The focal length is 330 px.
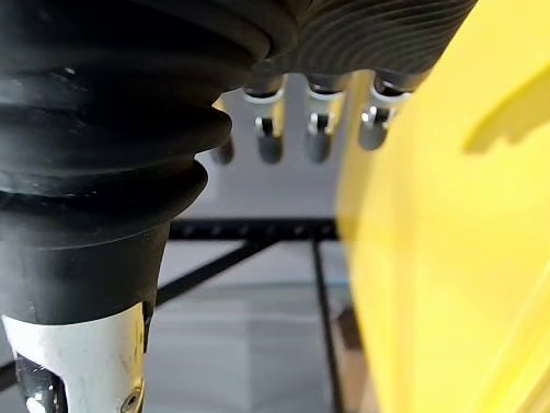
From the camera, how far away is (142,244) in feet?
0.237

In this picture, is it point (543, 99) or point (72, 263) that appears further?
point (543, 99)

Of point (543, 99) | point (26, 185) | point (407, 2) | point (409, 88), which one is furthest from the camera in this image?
point (543, 99)

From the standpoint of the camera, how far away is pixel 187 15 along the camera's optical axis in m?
0.050

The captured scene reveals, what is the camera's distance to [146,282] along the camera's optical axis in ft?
0.265

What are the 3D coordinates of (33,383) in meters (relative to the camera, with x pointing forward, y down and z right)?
(0.085, 0.046, -0.062)

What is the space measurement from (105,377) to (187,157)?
69 mm

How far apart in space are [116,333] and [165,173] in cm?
4.7

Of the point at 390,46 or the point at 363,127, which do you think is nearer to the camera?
the point at 390,46

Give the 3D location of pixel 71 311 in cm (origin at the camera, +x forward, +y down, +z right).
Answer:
(7.2, 2.3, -4.4)

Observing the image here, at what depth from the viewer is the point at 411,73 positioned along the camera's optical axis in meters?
0.108

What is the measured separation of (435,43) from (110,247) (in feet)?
0.321

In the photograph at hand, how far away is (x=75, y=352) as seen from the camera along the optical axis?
82 millimetres

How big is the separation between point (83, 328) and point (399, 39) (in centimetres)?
10.7

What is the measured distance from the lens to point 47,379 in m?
0.085

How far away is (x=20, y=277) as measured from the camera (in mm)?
61

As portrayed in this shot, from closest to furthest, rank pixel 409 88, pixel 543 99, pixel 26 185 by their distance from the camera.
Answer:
pixel 26 185 < pixel 409 88 < pixel 543 99

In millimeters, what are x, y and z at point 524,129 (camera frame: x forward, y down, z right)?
(205, -47, 154)

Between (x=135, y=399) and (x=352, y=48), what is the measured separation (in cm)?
12.4

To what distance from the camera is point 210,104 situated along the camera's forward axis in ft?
0.214

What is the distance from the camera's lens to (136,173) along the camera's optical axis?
0.200 ft

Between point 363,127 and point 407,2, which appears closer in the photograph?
point 407,2

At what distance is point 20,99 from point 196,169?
34 millimetres
